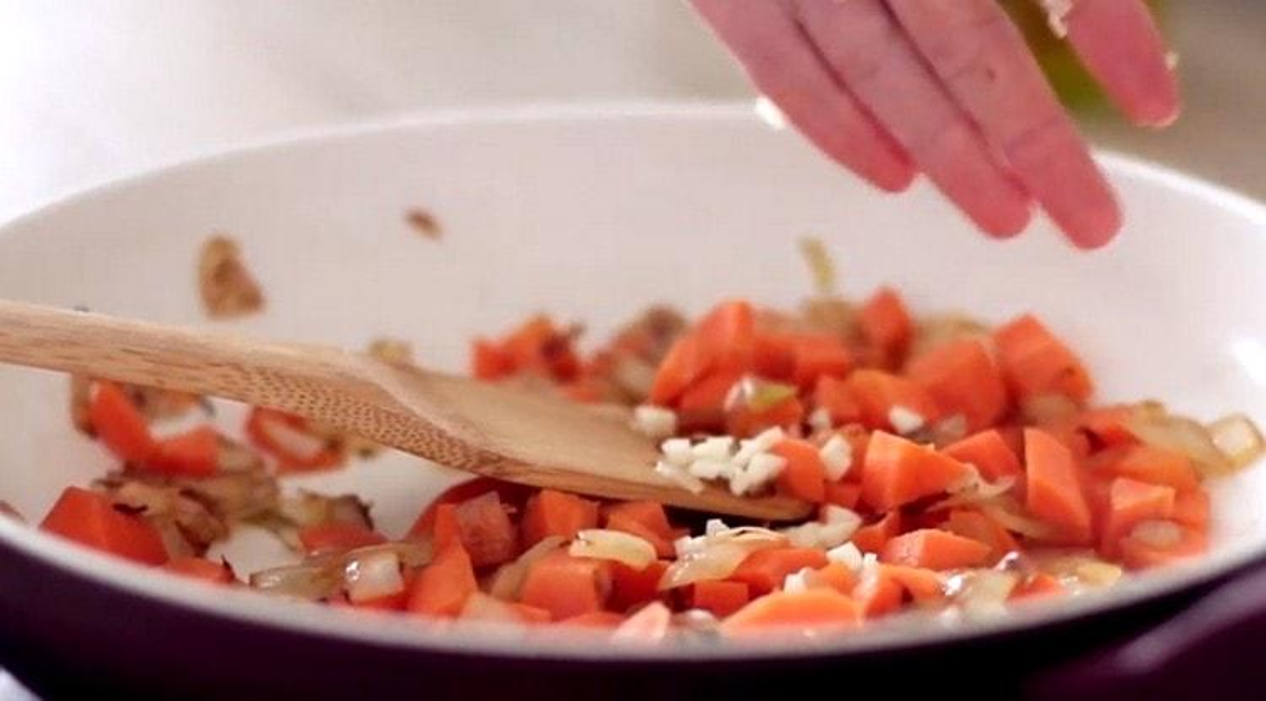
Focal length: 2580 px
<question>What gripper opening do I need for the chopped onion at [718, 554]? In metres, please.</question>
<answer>0.008 metres</answer>
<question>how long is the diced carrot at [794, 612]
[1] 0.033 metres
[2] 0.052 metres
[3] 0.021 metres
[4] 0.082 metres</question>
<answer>3</answer>
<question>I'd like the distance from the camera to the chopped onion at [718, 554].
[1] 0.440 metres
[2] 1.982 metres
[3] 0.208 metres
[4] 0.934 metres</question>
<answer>1</answer>
